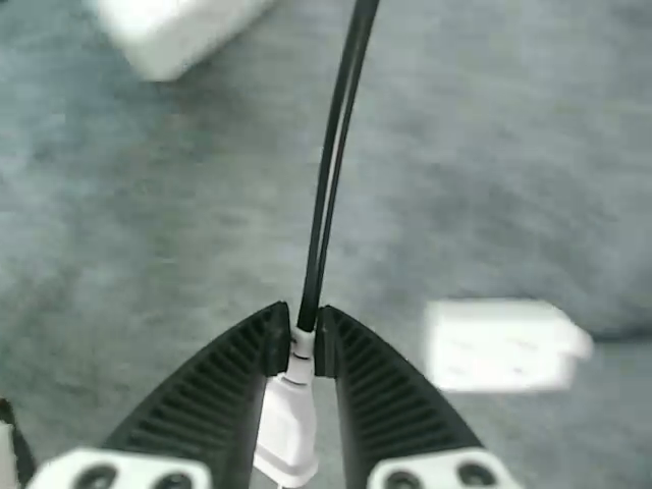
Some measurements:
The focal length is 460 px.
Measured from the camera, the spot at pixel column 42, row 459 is 211 mm away.
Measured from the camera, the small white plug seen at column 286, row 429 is 132 mm away.
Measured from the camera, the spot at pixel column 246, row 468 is 89 mm away.
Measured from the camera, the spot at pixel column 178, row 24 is 132 mm away.
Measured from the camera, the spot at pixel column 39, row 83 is 165 mm away.
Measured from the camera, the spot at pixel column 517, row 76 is 161 mm away.
